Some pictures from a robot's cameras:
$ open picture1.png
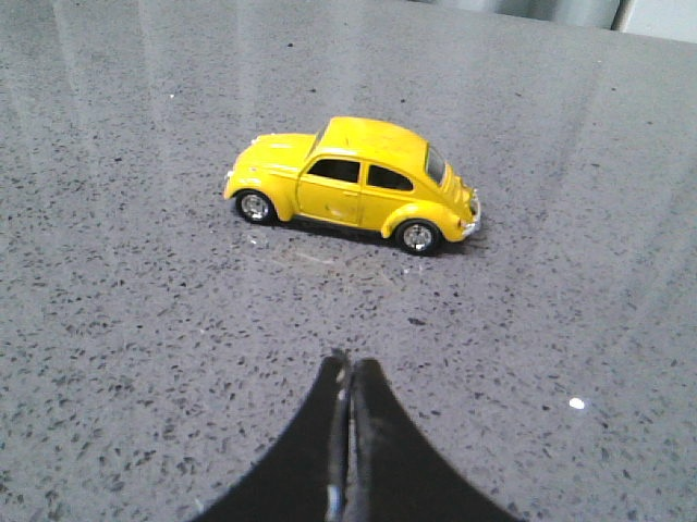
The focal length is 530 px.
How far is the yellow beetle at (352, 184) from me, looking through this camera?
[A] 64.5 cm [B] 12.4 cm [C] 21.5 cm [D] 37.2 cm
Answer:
C
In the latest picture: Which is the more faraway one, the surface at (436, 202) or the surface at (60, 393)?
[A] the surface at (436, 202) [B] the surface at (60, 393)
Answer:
A
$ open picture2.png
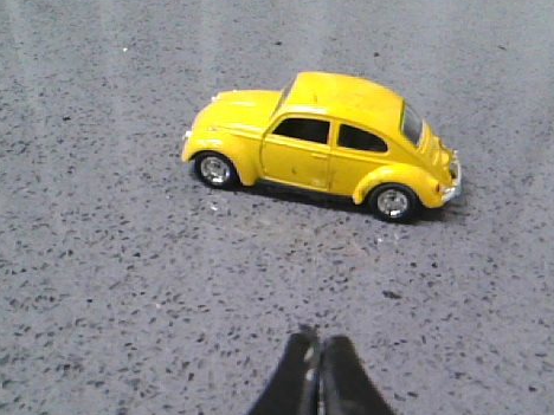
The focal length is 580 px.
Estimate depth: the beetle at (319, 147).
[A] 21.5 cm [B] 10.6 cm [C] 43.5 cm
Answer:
A
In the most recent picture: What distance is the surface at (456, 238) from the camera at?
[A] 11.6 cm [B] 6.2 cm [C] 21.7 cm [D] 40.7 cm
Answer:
C
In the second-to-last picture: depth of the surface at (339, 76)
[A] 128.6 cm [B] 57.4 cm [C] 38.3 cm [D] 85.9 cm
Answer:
C
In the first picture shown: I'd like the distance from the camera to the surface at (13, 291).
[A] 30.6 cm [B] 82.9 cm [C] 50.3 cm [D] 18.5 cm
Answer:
D
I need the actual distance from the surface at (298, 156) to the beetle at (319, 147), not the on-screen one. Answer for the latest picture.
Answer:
0.9 cm
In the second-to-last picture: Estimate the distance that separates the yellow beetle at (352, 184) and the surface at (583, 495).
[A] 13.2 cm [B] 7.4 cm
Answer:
A
